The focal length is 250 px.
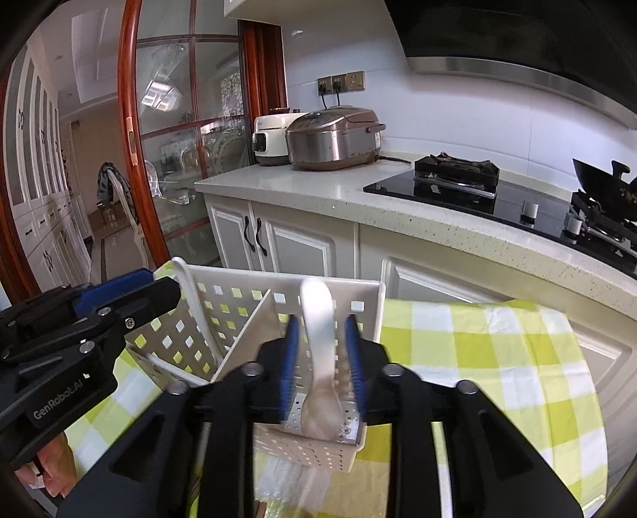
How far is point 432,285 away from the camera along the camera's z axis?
1.417 feet

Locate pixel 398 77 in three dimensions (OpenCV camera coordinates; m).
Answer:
(0.308, -0.732, 0.726)

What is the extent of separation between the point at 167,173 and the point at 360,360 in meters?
1.194

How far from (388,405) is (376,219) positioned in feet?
1.268

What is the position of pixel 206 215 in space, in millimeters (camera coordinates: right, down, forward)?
(-593, -249, 1175)

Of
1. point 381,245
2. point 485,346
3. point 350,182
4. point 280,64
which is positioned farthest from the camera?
point 280,64

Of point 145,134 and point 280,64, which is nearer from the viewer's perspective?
point 145,134

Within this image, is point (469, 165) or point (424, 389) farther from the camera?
point (469, 165)

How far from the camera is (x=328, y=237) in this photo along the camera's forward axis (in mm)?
567

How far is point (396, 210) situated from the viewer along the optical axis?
0.391m

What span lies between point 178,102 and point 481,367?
4.459ft

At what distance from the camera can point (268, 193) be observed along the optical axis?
0.598 metres

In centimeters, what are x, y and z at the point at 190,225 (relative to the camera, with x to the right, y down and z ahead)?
(-65.7, -19.2, 110.9)

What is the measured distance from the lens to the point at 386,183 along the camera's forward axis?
52.7 cm

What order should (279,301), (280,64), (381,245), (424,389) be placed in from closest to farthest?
(424,389) < (279,301) < (381,245) < (280,64)

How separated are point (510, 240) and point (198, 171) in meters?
1.249

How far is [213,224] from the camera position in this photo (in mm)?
988

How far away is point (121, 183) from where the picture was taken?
57.31 inches

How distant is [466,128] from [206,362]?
3.198 feet

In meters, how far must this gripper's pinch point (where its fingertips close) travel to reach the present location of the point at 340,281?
0.031

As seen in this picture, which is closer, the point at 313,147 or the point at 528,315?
the point at 528,315

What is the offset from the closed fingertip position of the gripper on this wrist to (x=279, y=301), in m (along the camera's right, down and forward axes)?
(-0.028, -0.012, 0.028)

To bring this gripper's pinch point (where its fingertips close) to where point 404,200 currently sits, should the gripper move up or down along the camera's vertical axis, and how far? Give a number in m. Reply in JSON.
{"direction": "up", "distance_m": 0.155}

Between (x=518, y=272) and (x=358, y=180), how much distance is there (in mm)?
431

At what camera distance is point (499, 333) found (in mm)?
256

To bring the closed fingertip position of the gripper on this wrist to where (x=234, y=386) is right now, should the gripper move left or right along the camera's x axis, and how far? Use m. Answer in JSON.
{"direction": "left", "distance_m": 0.028}

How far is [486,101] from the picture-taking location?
22.18 inches
